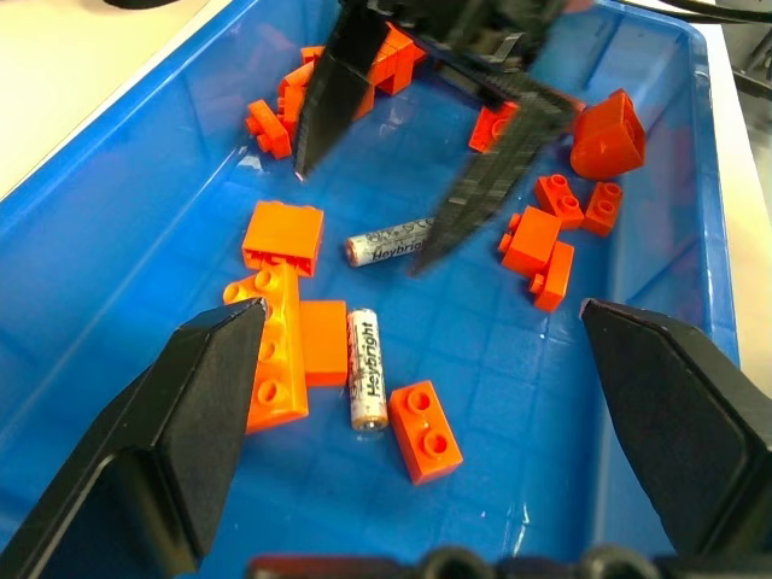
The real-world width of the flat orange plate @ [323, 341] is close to 15 millimeters.
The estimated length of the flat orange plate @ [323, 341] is 32 millimeters.
